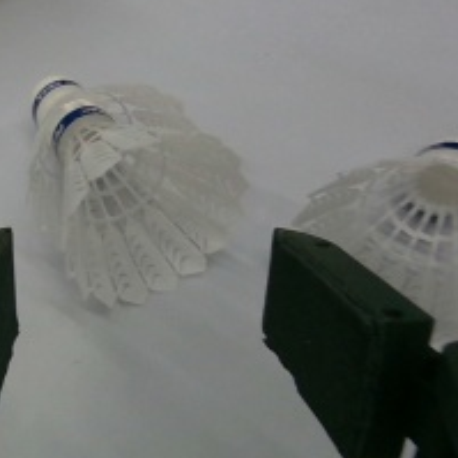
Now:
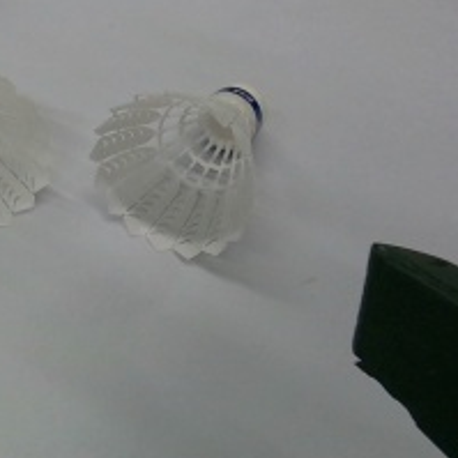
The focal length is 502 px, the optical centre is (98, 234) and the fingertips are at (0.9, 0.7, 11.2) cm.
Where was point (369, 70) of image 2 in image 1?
out of view
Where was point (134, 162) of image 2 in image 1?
[333, 227]
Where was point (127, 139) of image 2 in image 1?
[332, 200]
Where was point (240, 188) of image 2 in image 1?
out of view
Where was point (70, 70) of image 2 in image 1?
[232, 106]
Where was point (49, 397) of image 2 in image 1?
out of view
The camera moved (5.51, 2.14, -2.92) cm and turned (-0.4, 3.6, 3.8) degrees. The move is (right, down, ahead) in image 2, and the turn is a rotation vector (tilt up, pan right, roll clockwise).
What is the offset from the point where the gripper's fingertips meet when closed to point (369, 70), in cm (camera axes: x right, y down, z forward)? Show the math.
Match in image 1: out of view, so can't triangulate
Estimated depth ≈ 24.7 cm
Right of the camera ≈ 13.5 cm
Down from the camera ≈ -8.1 cm
From the fingertips = (right, down, depth) - fingertips = (13.5, -8.1, 24.7) - (0.9, 0.7, 11.2) = (12.6, -8.8, 13.5) cm
Between the fingers? no
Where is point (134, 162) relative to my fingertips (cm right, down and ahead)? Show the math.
Match in image 1: (333, 227)
Lens distortion: small
Corrected for the turn = (333, 227) rotated by (0.4, -3.6, -3.8) degrees = (295, 210)
Shift in x = 295 - 134 = 161 px
Pixels from centre = 295 - 98 = 197 px
Depth = (focal length · move right - pixels from centre · move ahead) / shift = (502 · 5.51 - 197 · (-2.92)) / 161 = (2766.02 - (-575.24)) / 161 = 3341.26 / 161 = 20.8 cm
Right of the camera = (x - centre x) · depth / focal length = (134 - 98) · 20.8 / 502 = 1.5 cm
Down from the camera = (y - centre y) · depth / focal length = (162 - 234) · 20.8 / 502 = -3.0 cm
From the fingertips = (right, down, depth) - fingertips = (1.5, -3.0, 20.8) - (0.9, 0.7, 11.2) = (0.6, -3.7, 9.6) cm
Between the fingers? no
